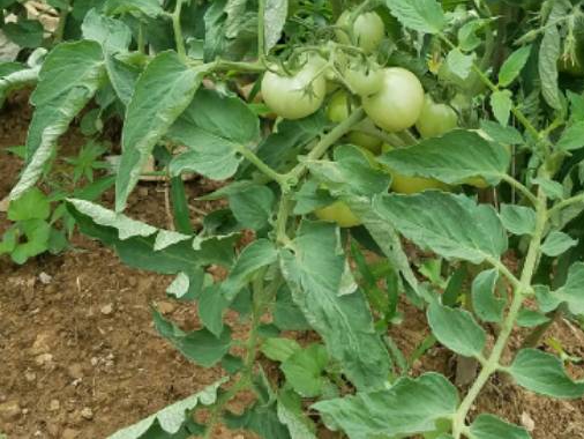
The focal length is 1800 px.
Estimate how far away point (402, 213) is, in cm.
141.8
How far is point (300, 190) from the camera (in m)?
1.54
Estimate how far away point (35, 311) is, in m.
2.08
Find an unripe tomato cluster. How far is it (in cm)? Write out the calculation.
Pixel: (365, 95)
Edge pixels: (307, 53), (483, 185)
Size in the image = √((483 − 307)² + (185 − 53)²) = 220 px
True size ≈ 18.8 cm
Distance = focal length × true size / size in the image = 1800 × 18.8 / 220 = 153.8 cm
